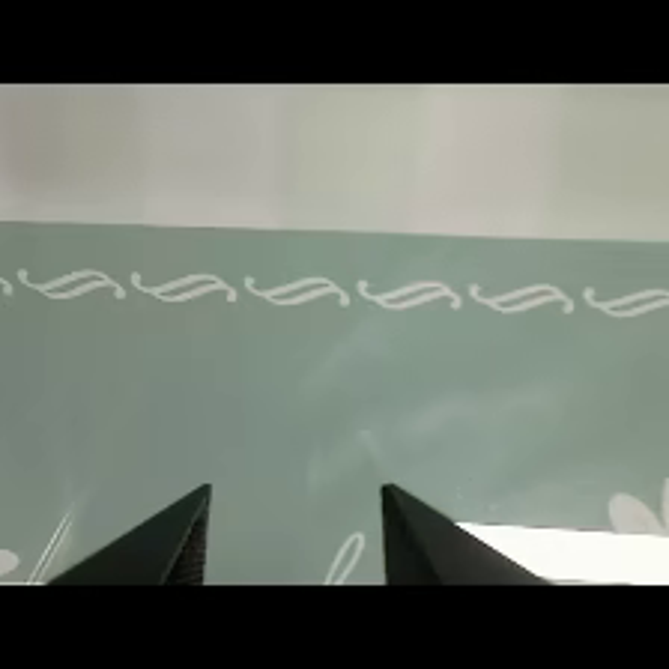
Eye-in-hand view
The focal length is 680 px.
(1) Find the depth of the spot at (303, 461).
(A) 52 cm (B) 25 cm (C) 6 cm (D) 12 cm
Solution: B
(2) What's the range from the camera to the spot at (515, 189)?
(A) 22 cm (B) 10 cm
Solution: A
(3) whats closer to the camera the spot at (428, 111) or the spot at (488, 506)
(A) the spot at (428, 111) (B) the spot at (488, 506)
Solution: A
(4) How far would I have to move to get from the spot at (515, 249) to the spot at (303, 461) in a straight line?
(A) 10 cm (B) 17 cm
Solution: A
